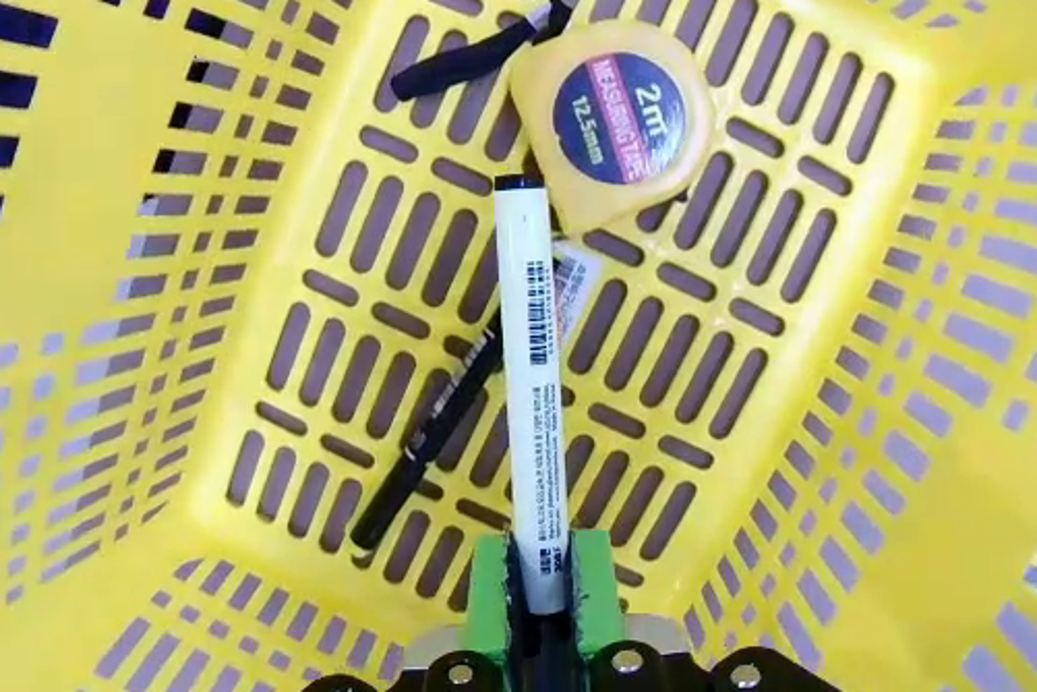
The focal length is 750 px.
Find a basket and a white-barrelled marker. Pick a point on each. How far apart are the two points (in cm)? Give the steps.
Basket: pixel (166, 274), depth ~ 19.9 cm
White-barrelled marker: pixel (524, 245), depth ~ 12.7 cm
Offset in the image plane ~ 9.8 cm
Depth offset = 19.9 - 12.7 = 7.2 cm
Total distance = sqrt(offset in the image plane**2 + depth offset**2) = sqrt(9.8**2 + 7.2**2) = 12.2 cm
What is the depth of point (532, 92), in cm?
21.5
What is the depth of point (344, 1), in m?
0.215
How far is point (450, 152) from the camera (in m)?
0.242
